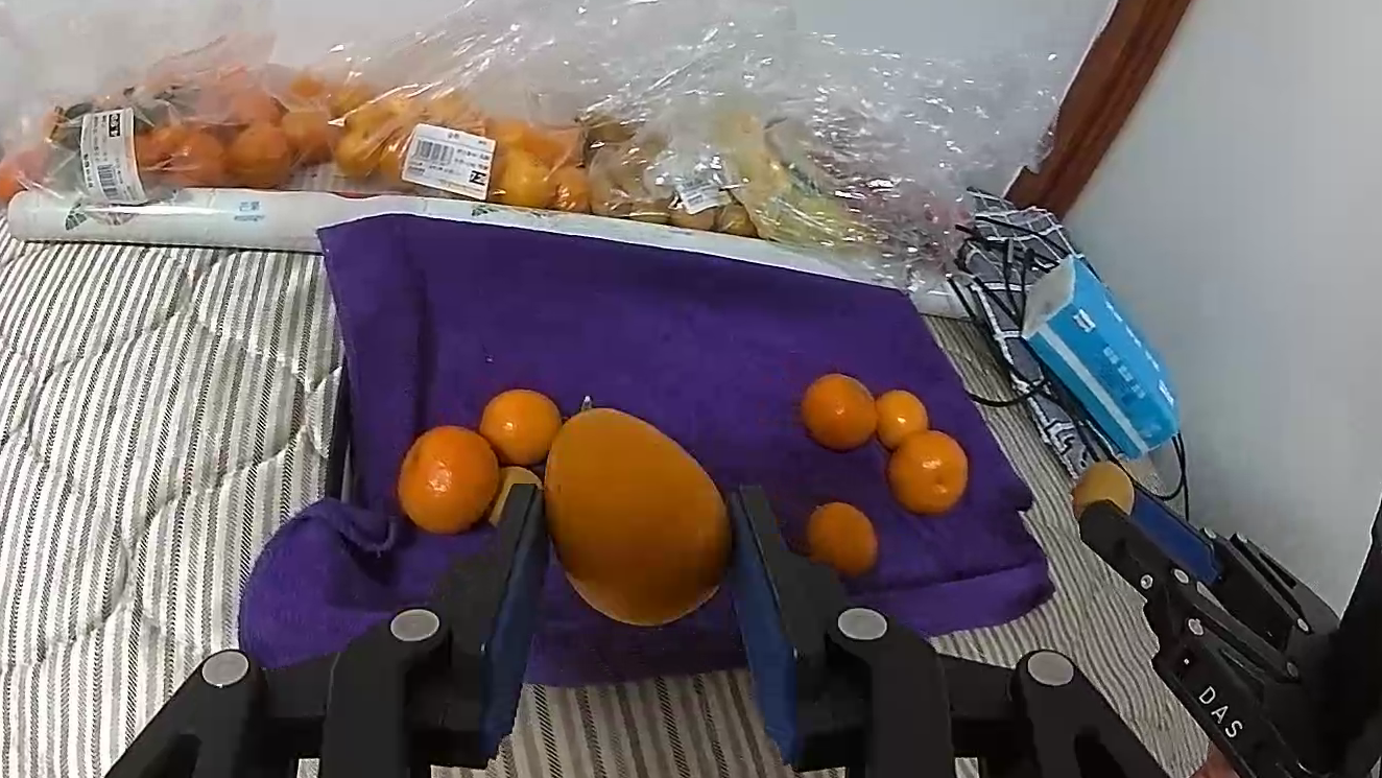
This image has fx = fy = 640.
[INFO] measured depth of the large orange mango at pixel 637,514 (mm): 107
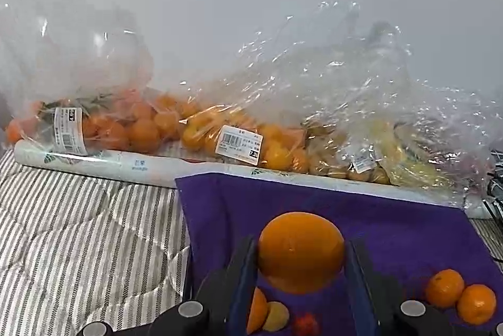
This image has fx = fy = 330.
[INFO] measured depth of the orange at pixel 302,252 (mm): 111
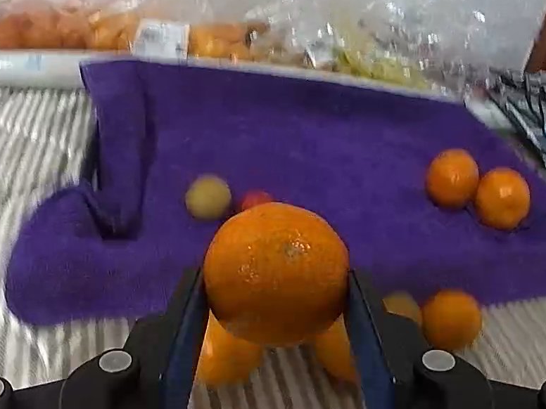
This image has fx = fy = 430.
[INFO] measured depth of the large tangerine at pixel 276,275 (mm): 105
